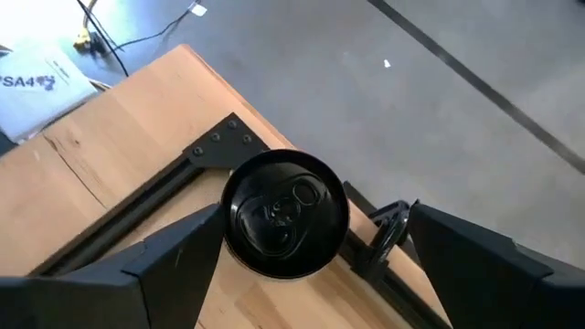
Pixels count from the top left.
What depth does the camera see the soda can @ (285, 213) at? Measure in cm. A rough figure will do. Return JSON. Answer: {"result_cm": 12}
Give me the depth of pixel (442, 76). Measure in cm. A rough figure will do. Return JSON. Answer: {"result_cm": 151}
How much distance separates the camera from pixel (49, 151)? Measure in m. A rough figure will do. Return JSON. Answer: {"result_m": 0.27}
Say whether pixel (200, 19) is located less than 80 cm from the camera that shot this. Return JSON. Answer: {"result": false}
